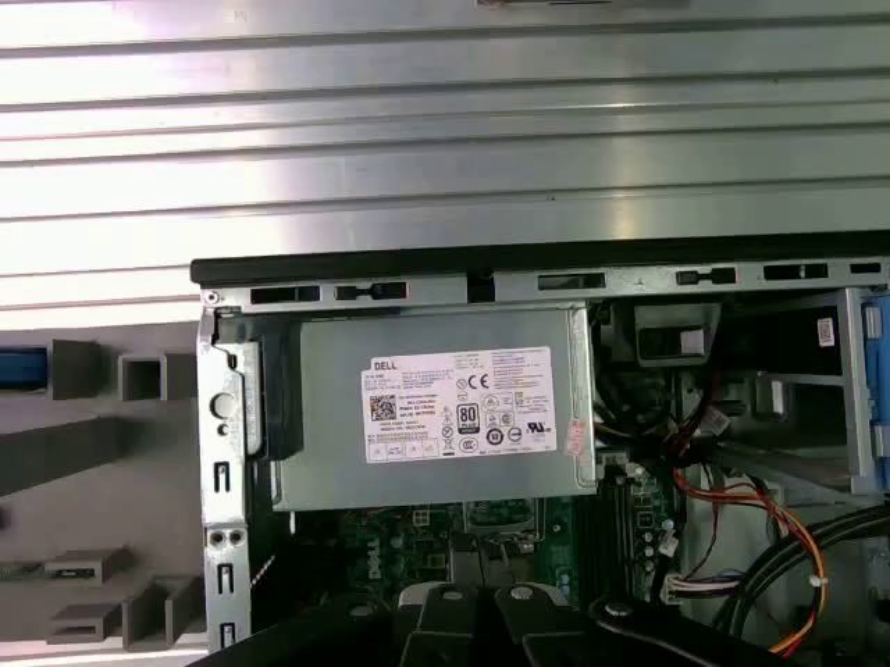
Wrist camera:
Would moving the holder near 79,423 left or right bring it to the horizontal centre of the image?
right
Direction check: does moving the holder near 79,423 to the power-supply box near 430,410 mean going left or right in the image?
right
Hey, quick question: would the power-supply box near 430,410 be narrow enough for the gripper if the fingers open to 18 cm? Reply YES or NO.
YES
